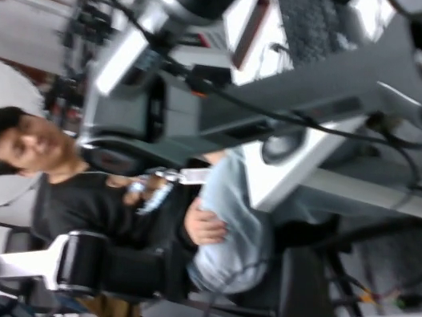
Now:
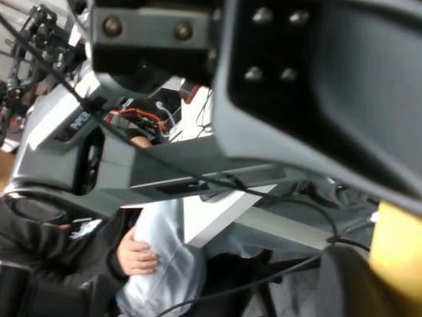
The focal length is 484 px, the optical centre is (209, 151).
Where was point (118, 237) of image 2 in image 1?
[182, 211]
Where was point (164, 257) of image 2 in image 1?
[231, 225]
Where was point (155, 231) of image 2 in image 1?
[220, 199]
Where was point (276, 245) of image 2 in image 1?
[346, 209]
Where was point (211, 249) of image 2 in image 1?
[278, 216]
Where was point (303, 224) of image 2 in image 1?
[373, 180]
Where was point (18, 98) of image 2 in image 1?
[74, 88]
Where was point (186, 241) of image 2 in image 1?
[252, 206]
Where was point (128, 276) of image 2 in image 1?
[197, 246]
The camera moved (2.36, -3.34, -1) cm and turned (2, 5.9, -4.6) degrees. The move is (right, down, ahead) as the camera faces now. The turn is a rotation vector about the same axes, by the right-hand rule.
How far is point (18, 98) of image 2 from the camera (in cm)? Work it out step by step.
Match in image 1: (74, 88)
Lens distortion: small
Without the rotation = (74, 88) rotated by (-2, -5.9, 4.6) degrees = (24, 90)
Shift in y = 90 − 98 = -8 px, too small to triangulate
Estimated depth ≈ 212.4 cm
